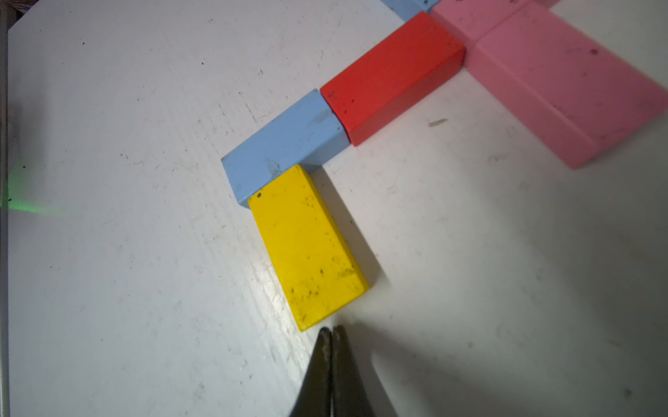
(1) The surface at 108,391 is how far from the camera?
Solution: 12.2 cm
(2) Let me check the distance from the blue block located at 282,148 to the yellow block located at 307,245.
Solution: 4.6 cm
(3) What distance separates the blue block located at 282,148 from the camera?
Solution: 11.3 cm
